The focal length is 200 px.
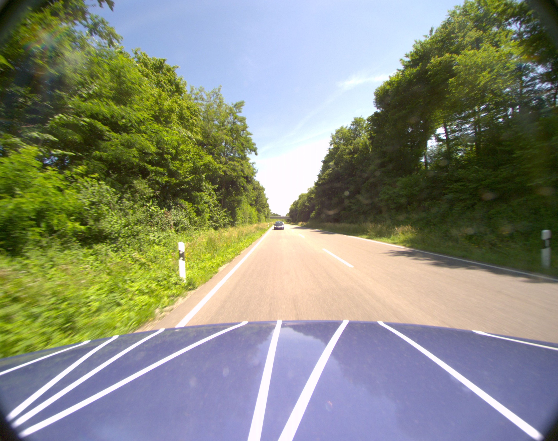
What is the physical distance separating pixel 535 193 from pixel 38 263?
18.6 m

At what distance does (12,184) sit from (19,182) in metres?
0.13

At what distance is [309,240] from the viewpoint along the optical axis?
50.7 ft

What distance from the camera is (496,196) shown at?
35.7 ft

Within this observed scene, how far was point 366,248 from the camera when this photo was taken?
1042 centimetres

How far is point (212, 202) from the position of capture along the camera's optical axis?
1766 centimetres

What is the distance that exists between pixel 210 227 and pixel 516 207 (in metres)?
18.8

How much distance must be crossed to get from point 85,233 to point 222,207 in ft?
48.8

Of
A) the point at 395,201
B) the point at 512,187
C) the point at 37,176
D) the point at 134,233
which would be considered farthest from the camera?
the point at 395,201

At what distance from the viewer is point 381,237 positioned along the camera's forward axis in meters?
14.7

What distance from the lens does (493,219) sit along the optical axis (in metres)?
10.5

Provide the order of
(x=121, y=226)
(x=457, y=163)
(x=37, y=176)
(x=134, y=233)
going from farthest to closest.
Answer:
(x=457, y=163) > (x=134, y=233) > (x=121, y=226) > (x=37, y=176)

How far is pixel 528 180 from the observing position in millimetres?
9105

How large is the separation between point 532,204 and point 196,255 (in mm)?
15870

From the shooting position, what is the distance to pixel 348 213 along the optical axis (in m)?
31.3

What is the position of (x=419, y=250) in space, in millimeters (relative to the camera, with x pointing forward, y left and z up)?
(9250, -6574, -1309)

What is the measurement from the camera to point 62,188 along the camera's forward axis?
5813 millimetres

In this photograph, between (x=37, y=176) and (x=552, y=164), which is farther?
(x=552, y=164)

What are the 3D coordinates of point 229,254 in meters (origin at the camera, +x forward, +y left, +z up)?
(9.79, 2.52, -1.57)

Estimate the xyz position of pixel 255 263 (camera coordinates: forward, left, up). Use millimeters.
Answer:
(7808, 993, -1632)

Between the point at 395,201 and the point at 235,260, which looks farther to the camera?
the point at 395,201

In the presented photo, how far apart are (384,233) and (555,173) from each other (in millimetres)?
8424

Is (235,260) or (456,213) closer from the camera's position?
(235,260)
